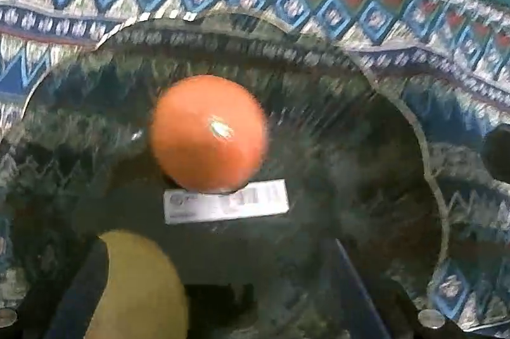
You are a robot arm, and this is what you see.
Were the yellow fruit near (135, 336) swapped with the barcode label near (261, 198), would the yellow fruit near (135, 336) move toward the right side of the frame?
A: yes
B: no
A
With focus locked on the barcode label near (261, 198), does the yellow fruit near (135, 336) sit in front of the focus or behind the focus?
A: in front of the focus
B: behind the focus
A
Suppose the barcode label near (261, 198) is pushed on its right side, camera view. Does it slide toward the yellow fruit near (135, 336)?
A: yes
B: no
A
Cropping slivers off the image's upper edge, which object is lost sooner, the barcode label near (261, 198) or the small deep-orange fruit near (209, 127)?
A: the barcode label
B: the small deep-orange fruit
B
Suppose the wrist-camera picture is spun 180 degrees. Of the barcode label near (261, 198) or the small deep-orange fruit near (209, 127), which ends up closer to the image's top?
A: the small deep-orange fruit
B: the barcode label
B
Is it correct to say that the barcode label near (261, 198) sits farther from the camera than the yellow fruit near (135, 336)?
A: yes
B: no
A
